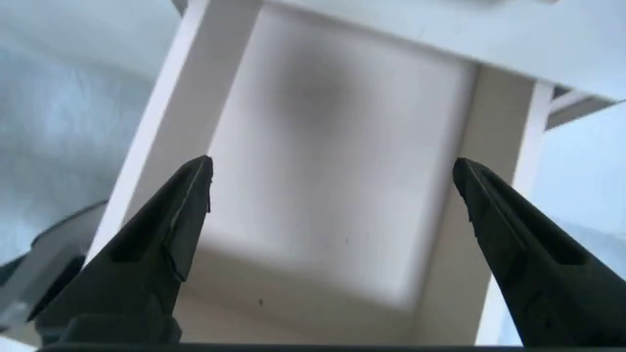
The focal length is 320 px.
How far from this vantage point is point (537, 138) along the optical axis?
30.2 cm

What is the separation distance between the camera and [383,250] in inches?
16.42

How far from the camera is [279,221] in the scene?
1.379ft

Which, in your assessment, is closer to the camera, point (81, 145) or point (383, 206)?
point (383, 206)

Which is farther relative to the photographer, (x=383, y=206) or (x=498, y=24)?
(x=383, y=206)

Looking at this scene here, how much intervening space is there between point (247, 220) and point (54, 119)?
2.531 feet

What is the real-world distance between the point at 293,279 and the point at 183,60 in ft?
0.93

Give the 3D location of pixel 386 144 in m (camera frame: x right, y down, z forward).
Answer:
(0.104, -0.044, 0.440)

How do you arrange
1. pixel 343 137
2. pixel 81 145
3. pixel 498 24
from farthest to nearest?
pixel 81 145
pixel 343 137
pixel 498 24

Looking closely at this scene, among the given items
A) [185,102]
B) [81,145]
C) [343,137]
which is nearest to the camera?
[185,102]

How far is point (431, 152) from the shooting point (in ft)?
1.44

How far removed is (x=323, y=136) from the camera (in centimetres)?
43.9

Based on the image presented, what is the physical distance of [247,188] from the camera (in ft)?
1.39

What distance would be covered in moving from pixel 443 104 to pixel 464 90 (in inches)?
1.50

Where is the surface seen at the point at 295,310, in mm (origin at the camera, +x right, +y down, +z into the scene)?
(-20, 172, 407)

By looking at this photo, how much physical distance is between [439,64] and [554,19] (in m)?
0.25

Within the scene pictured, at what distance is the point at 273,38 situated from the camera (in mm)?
455

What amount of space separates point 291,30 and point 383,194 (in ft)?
0.88

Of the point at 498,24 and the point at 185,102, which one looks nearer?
the point at 498,24

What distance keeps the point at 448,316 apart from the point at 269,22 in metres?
0.44

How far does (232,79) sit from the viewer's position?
428mm

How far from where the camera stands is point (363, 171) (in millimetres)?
433

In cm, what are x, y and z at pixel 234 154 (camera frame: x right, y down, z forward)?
(-10.3, -2.8, 42.8)
